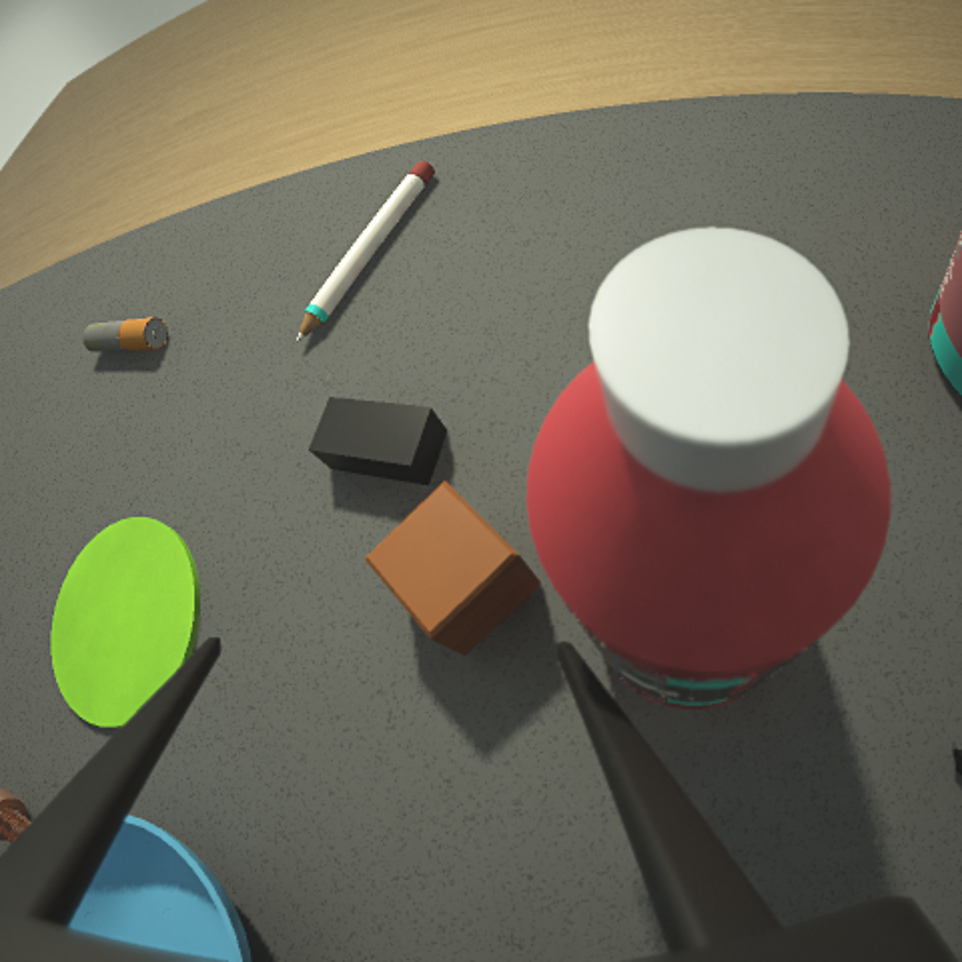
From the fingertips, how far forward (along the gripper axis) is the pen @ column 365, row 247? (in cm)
18.8
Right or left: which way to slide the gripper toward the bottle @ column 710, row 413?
right
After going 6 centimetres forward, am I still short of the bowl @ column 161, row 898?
nope
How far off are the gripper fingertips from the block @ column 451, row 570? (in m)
0.051
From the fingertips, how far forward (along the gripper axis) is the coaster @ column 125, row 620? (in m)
0.118
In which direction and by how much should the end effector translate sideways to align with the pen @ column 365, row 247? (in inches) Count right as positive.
-0.8
